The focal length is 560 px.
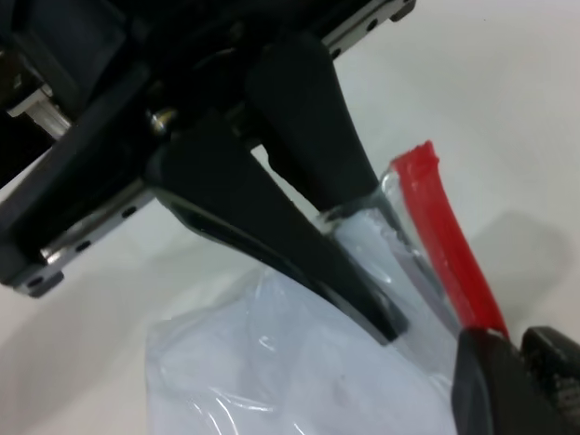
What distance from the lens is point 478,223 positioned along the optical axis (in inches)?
10.60

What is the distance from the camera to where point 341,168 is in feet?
0.477

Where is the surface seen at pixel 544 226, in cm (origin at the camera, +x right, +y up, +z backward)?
(11.1, -0.4, -25.1)

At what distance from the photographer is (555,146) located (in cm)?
27.0

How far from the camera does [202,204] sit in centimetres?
12.7

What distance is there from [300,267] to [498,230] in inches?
6.18

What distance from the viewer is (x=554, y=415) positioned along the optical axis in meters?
0.089

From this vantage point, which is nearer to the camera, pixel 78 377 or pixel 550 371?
pixel 550 371

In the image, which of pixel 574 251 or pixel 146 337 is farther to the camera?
pixel 146 337

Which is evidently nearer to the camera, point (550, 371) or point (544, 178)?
point (550, 371)

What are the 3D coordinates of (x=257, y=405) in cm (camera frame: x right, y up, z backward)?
(-1.6, -9.3, -28.1)

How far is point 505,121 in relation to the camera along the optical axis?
0.960 ft

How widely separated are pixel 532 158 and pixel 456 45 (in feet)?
0.347

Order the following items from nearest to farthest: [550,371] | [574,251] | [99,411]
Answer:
[550,371] → [574,251] → [99,411]

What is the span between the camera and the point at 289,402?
0.889 ft

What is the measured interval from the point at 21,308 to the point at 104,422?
0.156m

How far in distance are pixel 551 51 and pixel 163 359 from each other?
0.891 ft

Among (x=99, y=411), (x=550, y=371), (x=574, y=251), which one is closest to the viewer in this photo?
(x=550, y=371)

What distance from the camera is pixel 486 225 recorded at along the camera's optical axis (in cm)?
26.6

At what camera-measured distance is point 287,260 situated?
13.4cm

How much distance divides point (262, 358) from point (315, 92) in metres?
0.184

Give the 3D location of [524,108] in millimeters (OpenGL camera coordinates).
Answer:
(119, 56, -292)

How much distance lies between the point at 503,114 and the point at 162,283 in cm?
22.3
